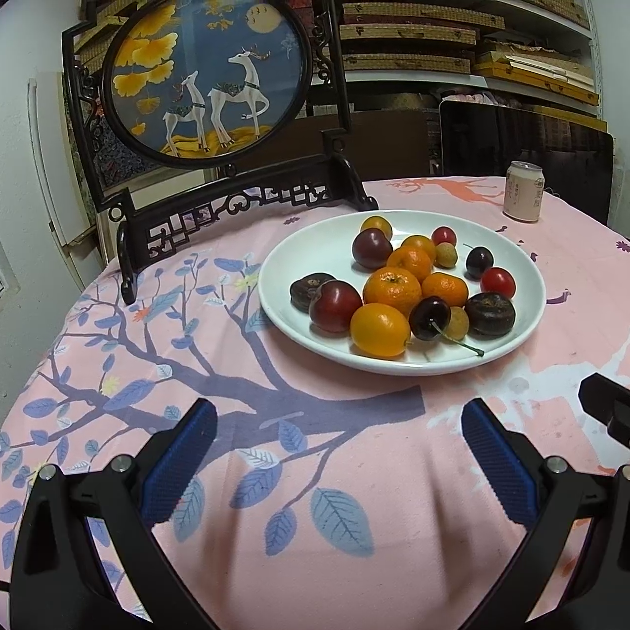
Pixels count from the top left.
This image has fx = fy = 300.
- Want the red tomato seen at (495, 279) closer to the image centre? Push it from which side, left or right?
- Right
- Nudging the dark cherry seen at (432, 311) so it sits nearer the image's vertical centre line means moving it which way, left or right?
- Left
